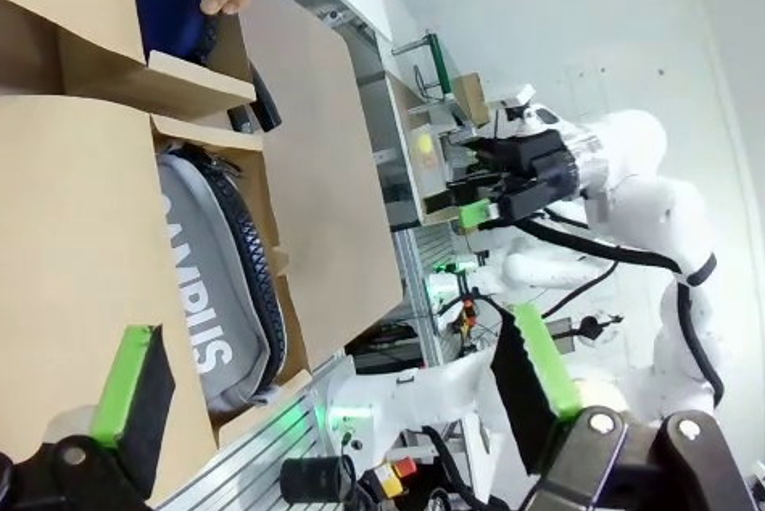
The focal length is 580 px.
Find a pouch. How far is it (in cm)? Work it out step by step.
Pixel: (211, 302)
Edge pixels: (198, 149), (252, 403)
Span in pixels = √((252 − 198)² + (403 − 149)²) = 260 px
True span ≈ 20.6 cm
Depth = focal length × true span / span in pixels = 580 × 20.6 / 260 = 46.0 cm
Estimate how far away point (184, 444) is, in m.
0.338
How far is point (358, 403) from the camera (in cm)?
101.7
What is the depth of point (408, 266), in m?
2.081
